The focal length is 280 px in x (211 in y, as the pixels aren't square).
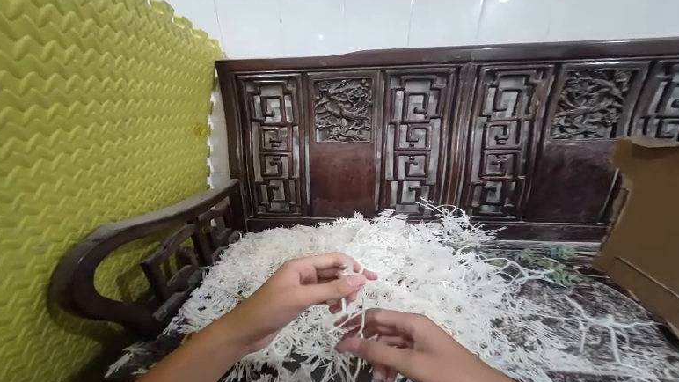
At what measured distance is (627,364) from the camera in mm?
424

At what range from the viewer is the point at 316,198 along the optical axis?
0.803m

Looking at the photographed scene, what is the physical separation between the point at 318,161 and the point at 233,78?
35.3 centimetres

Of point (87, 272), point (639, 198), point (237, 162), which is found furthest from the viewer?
point (237, 162)

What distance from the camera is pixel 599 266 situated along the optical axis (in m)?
0.671

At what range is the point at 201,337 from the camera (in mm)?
196

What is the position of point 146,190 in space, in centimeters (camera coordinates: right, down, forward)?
(-38.3, 0.0, 52.4)

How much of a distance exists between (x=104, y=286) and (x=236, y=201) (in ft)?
1.322

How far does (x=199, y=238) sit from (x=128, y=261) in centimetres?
13.8

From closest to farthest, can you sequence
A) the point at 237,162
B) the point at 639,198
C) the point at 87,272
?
the point at 87,272 < the point at 639,198 < the point at 237,162

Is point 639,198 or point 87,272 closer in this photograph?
point 87,272

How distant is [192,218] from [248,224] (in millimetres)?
273

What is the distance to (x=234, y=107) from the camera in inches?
28.47

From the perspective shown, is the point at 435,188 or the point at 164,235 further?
the point at 435,188

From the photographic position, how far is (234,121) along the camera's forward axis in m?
0.737

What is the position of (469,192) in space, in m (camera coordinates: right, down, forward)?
(0.349, 0.007, 0.768)

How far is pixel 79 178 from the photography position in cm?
32.9

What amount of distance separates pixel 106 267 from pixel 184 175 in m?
0.333

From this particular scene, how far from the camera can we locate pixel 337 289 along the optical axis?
233 millimetres

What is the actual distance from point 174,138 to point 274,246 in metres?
0.408

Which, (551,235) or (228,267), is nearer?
(228,267)

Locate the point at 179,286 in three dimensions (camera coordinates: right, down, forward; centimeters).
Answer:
(-31.3, 24.8, 51.4)

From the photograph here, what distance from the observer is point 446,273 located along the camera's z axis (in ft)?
1.715
